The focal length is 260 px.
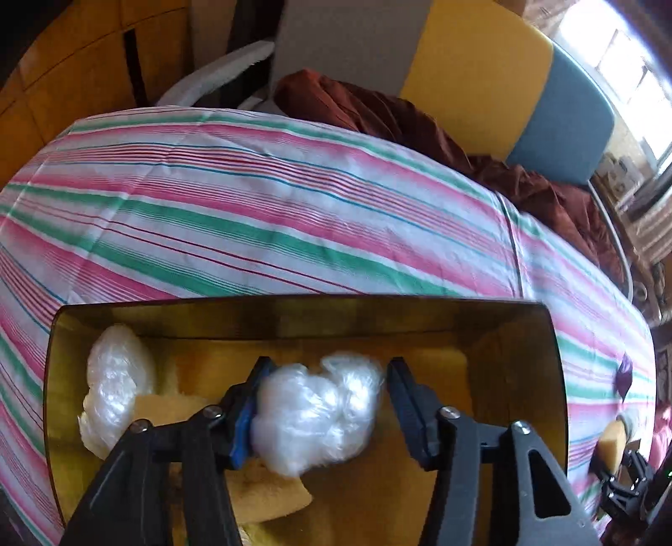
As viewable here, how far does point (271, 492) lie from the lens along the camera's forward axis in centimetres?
7.2

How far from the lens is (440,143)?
26.7 cm

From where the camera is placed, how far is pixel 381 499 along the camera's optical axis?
0.11 meters

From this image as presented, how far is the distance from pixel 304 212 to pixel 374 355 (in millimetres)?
106

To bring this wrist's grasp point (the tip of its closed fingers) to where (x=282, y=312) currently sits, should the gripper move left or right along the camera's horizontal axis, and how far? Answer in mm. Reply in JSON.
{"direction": "left", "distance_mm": 20}

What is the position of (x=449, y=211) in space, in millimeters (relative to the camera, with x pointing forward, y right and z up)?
(200, 104, 71)

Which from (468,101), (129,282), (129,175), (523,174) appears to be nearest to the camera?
(129,282)

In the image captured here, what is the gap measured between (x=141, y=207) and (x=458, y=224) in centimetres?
26.4

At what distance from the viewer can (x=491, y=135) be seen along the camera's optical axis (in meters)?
0.54

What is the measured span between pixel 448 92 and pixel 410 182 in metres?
0.57

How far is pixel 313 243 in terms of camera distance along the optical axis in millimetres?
165

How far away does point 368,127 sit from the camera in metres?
0.28

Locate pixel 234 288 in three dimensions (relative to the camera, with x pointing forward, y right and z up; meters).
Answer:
(0.145, -0.056, 0.003)

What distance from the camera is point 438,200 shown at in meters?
0.20

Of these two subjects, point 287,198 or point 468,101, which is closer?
point 287,198

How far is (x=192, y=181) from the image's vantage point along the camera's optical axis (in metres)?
0.17

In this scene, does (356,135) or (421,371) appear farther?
(356,135)

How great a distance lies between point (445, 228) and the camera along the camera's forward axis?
19.0 centimetres

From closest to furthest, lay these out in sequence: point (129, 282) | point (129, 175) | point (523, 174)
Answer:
point (129, 282), point (129, 175), point (523, 174)

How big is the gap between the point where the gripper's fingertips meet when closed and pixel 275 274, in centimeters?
6.1

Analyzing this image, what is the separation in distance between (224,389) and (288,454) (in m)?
0.06

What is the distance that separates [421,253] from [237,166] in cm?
16.1

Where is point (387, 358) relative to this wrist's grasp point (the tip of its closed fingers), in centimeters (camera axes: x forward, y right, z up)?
(1.0, 3.2, -0.2)

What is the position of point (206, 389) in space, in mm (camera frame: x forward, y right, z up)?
(120, -66, -52)

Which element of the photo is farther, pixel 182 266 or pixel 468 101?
pixel 468 101

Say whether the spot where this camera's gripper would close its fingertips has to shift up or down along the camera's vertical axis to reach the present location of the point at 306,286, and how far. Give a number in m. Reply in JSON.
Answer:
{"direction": "up", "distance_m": 0.038}

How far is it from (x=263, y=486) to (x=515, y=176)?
14.81 inches
